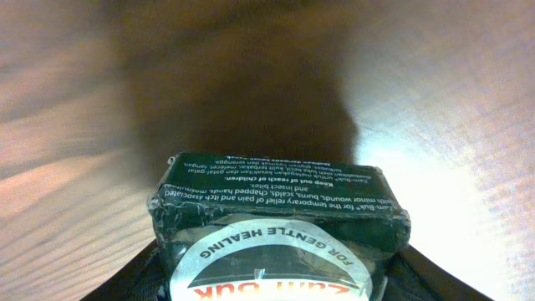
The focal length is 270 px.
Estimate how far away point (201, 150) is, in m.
0.095
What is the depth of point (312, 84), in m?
0.084
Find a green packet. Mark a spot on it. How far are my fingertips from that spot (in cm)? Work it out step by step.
Where the fingertips would meet: pixel (264, 248), depth ≈ 9.5 cm
Green packet: pixel (279, 229), depth ≈ 6.3 cm
Forward = object depth − fingertip depth = 6.3 − 9.5 = -3.2 cm
Right of the fingertips ≈ 0.4 cm
Down from the fingertips ≈ -1.6 cm
Straight-line distance = √(forward² + right² + down²) = √((-3.2)² + 0.4² + (-1.6)²) = 3.6 cm
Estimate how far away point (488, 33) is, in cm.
7.6
